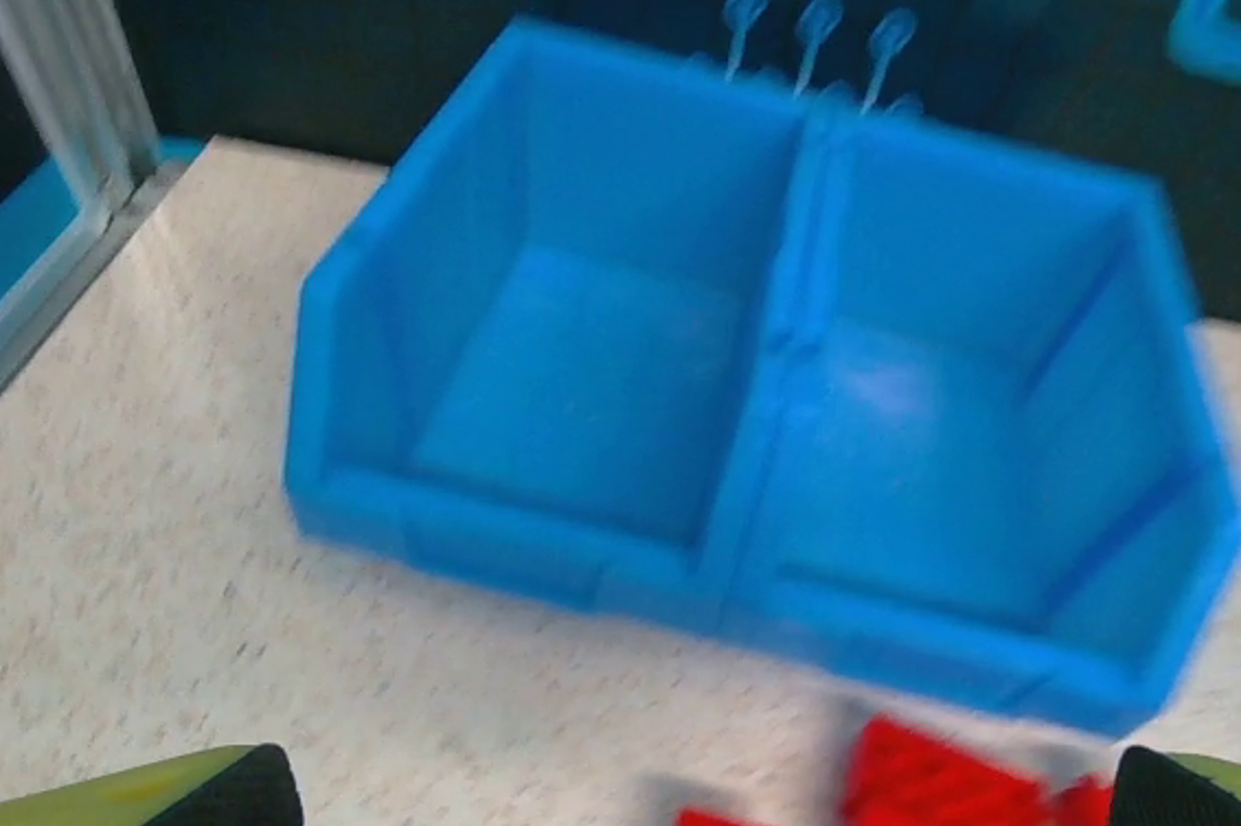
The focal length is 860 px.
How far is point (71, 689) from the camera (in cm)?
28.2
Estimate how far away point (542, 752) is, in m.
0.296
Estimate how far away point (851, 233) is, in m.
0.422
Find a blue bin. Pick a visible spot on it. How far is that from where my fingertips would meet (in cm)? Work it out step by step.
Where the fingertips would meet: pixel (704, 794), depth ≈ 9.3 cm
Blue bin: pixel (696, 406), depth ≈ 40.5 cm
Forward = object depth - fingertip depth = 40.5 - 9.3 = 31.2 cm
Right of the fingertips ≈ 0.0 cm
Down from the fingertips ≈ -7.0 cm
Total distance = √(forward² + right² + down²) = √(31.2² + 0.0² + (-7.0)²) = 32.0 cm
